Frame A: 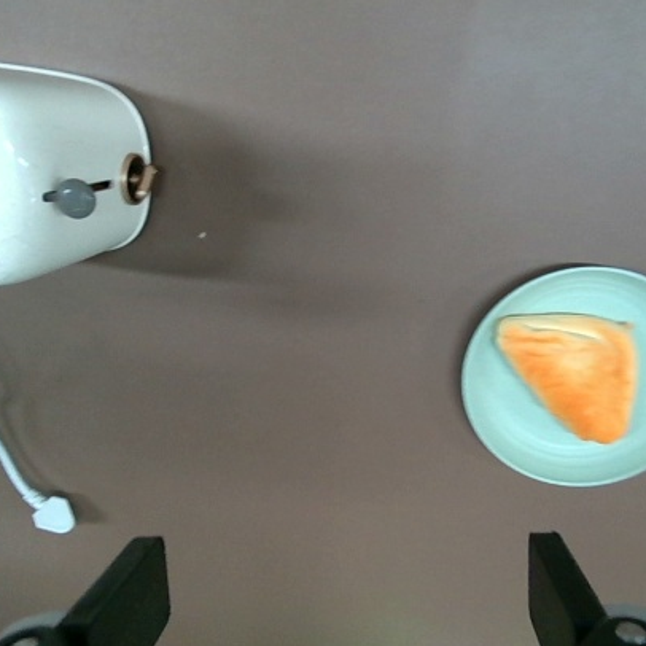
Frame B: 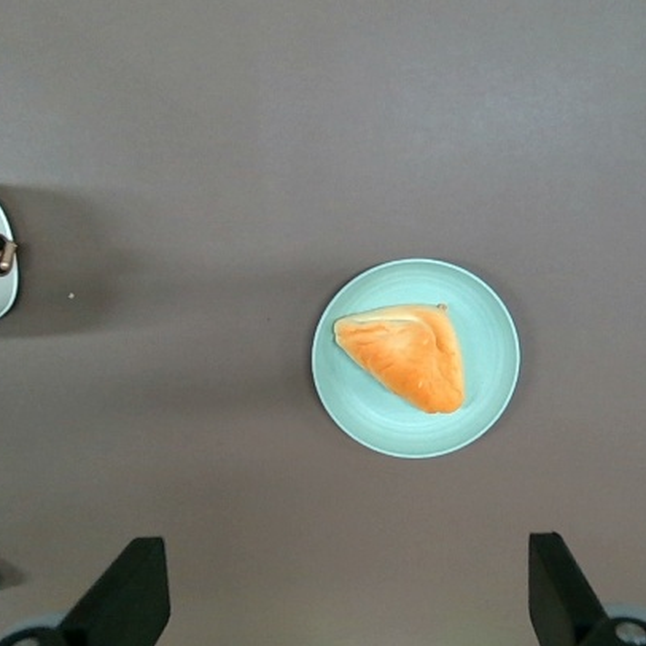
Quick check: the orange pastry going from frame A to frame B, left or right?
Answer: left
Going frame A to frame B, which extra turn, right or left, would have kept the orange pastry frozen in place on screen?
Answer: left
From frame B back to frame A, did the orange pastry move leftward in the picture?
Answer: no
